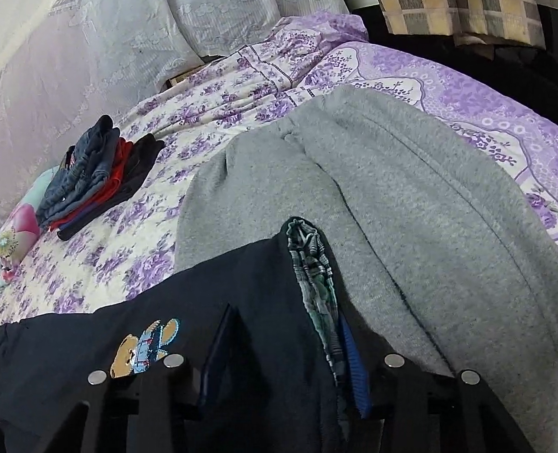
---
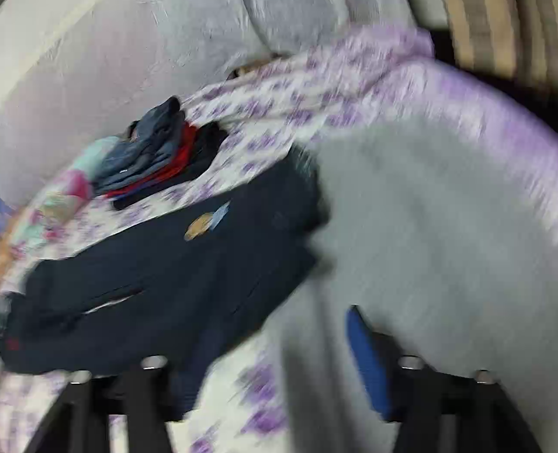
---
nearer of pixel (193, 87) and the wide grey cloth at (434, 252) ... The wide grey cloth at (434, 252).
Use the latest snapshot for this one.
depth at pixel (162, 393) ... 6.3 centimeters.
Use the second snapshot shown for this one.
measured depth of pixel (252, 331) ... 17.8 centimeters.
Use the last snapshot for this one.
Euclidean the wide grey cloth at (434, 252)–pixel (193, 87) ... 76.1 centimeters.
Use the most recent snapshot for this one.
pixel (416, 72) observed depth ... 43.2 centimeters.
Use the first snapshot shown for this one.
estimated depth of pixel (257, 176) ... 21.0 centimeters.
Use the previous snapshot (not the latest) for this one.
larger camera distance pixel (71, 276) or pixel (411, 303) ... Pixel (71, 276).
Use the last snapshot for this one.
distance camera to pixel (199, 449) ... 11.6 centimeters.
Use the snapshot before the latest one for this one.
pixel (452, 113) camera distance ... 25.4 centimeters.
